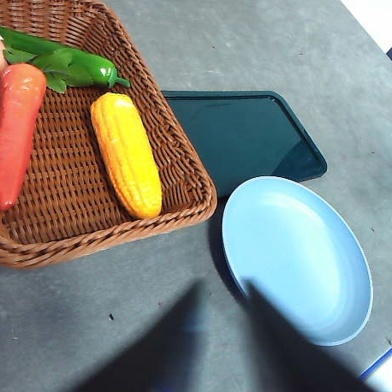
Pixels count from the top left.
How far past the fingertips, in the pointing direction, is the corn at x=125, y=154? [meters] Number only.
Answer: 0.233
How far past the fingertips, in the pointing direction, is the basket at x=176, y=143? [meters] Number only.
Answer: 0.271
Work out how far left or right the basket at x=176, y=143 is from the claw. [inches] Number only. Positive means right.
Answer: -1.9
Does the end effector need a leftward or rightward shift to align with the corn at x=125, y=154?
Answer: left
